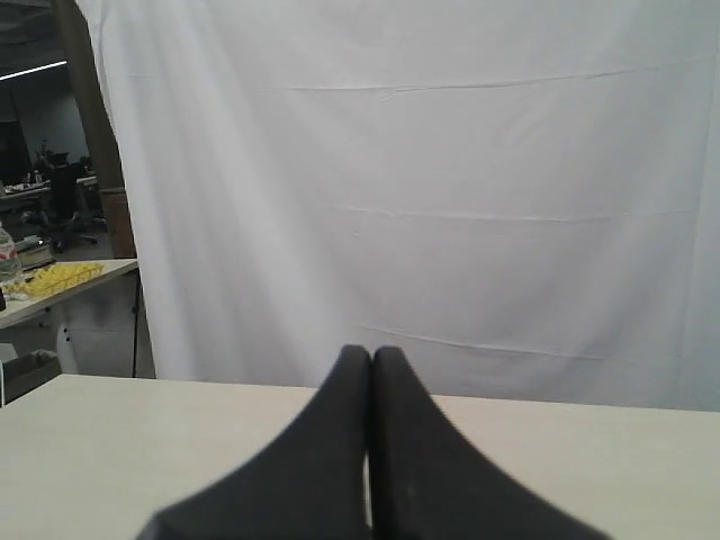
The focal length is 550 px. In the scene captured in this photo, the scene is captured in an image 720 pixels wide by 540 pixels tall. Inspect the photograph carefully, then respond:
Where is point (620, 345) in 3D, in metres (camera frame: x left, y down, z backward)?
(-0.516, 0.194, -1.102)

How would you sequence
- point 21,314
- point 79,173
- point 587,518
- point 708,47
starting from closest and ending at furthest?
point 587,518 < point 708,47 < point 21,314 < point 79,173

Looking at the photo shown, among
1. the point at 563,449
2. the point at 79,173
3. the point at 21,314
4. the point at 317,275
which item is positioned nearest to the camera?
the point at 563,449

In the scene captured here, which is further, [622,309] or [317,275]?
[317,275]

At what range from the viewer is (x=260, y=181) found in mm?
1226

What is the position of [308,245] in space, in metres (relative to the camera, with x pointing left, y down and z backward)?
(0.113, -0.004, -1.251)

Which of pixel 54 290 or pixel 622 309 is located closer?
pixel 622 309

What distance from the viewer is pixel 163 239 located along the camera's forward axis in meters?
1.32

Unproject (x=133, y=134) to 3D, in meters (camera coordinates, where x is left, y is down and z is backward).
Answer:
(0.512, -0.257, -1.268)

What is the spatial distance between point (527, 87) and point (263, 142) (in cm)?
55.2

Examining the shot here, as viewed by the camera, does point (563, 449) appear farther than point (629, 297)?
No

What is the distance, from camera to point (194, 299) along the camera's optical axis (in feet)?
4.48

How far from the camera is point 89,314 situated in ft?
12.18

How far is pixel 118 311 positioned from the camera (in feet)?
11.81

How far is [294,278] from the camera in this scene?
1262 mm

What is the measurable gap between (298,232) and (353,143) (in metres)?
0.24

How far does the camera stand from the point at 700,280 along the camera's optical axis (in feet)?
3.32

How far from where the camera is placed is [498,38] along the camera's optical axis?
102.2 cm

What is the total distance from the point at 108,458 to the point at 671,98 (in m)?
1.06

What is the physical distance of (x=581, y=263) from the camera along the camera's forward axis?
108.9 cm

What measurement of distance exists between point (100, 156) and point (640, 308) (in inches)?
132.77

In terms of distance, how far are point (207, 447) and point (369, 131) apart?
2.222 ft

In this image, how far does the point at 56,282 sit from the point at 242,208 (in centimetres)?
106.6
